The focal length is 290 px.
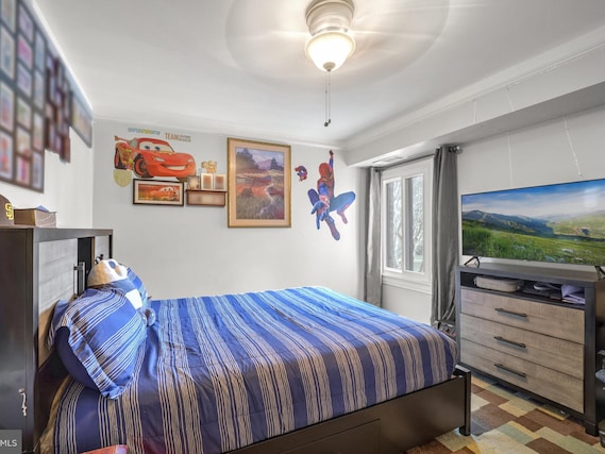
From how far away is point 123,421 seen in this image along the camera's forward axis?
107 cm

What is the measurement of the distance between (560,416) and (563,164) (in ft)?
6.19

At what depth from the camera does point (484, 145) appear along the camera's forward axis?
306 cm

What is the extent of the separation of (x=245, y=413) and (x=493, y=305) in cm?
223

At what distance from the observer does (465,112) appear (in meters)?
2.69

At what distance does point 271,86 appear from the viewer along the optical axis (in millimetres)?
2554

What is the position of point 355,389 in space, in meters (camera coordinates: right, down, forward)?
(0.27, 0.84, 1.53)

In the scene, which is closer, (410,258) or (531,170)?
(531,170)

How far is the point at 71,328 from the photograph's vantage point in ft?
3.41

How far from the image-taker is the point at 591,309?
6.44 feet

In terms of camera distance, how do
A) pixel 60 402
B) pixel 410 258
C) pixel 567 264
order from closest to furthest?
pixel 60 402 → pixel 567 264 → pixel 410 258

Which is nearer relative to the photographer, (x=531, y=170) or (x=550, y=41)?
(x=550, y=41)

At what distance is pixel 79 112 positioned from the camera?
2.41 metres

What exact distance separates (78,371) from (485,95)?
3240 millimetres

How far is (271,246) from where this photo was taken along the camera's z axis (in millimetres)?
3827

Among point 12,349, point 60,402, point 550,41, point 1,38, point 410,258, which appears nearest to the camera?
point 12,349

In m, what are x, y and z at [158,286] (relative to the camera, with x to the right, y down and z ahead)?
(-1.61, 0.67, 3.20)

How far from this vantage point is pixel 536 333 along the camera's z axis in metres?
2.24

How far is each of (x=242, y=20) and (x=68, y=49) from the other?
128 cm

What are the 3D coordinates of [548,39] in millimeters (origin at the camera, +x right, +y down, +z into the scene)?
(1591, -1217, 1997)

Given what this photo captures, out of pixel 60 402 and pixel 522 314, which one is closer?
pixel 60 402

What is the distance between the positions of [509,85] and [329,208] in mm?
2396

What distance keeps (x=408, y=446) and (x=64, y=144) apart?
3011 mm
